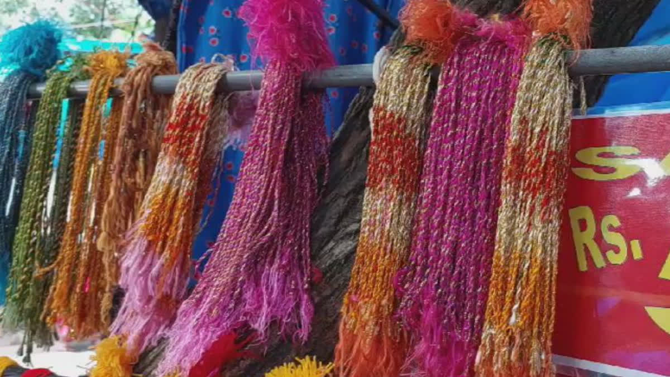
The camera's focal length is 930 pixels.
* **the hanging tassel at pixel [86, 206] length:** 47 cm
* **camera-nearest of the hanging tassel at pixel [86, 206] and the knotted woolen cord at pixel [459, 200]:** the knotted woolen cord
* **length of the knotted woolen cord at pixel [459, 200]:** 45 cm
